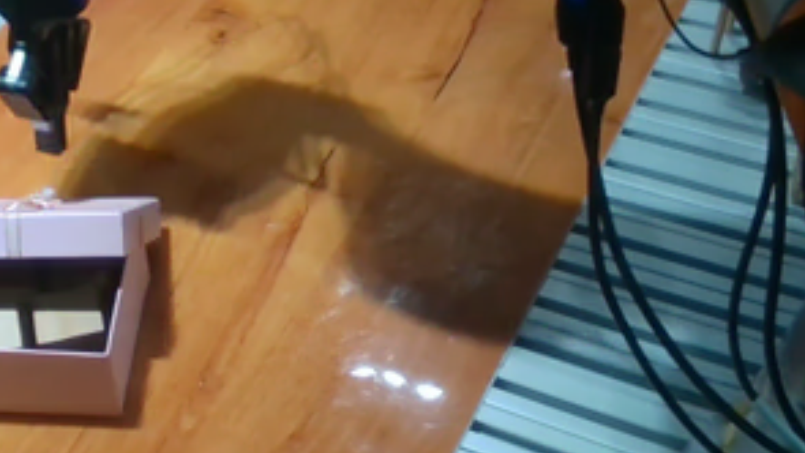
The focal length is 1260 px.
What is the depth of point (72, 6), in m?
0.92
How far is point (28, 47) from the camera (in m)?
0.92
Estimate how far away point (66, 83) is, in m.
0.99
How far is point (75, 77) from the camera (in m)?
1.01
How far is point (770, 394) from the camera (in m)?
0.71
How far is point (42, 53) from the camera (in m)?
0.94
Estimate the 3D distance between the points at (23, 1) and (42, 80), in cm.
7.9
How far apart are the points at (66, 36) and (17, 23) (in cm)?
5.5
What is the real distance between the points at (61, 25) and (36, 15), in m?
0.05
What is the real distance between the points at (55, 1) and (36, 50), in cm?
4.2
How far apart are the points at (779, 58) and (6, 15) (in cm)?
57.0
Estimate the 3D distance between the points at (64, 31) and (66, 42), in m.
0.009
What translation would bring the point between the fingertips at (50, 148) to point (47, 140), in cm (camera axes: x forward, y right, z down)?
-2.5, 0.3, -0.3
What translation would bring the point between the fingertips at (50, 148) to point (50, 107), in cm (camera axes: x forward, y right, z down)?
-4.7, 0.9, -2.6
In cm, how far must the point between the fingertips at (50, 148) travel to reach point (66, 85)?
5.6
